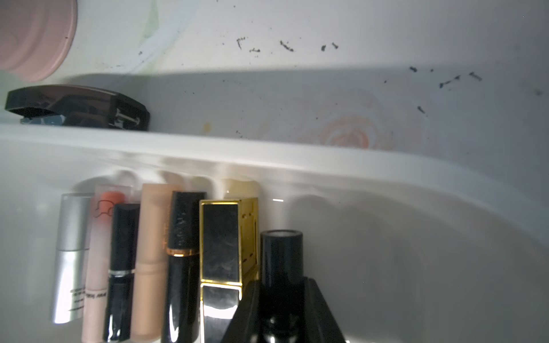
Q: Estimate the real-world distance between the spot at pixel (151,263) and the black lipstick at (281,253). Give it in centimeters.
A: About 7.3 centimeters, straight-line.
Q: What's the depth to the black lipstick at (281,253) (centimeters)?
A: Its depth is about 7.9 centimeters.
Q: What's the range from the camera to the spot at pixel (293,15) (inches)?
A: Approximately 4.6 inches.
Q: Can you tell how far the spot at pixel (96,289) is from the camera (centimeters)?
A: That's 11.9 centimeters.
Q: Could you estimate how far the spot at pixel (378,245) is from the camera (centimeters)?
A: It's roughly 9.7 centimeters from the lens.
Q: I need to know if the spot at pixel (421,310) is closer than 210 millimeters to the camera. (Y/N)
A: Y.
